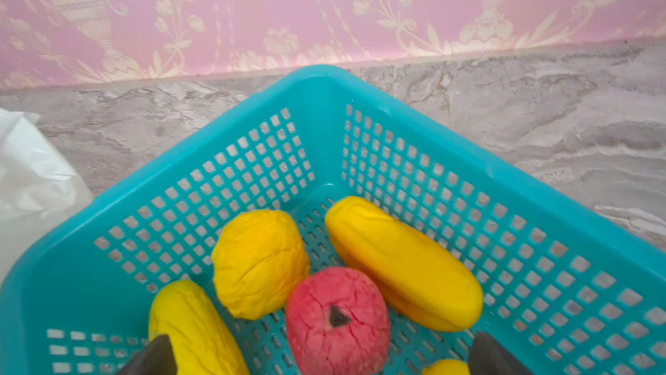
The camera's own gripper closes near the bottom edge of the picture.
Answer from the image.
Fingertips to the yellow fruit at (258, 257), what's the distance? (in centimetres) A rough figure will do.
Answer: 14 cm
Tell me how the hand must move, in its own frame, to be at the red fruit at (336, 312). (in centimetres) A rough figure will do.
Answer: right 1 cm, down 7 cm, forward 8 cm
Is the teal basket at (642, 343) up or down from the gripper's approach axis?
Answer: down
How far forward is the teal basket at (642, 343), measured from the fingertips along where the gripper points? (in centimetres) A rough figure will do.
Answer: 4 cm
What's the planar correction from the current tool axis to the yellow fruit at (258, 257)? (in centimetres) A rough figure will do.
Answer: left 4 cm, down 6 cm
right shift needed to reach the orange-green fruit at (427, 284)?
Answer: yep
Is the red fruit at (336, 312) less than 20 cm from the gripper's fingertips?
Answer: yep
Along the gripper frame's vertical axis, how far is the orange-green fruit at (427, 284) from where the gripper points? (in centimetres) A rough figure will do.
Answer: down 7 cm
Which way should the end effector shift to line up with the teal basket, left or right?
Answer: right
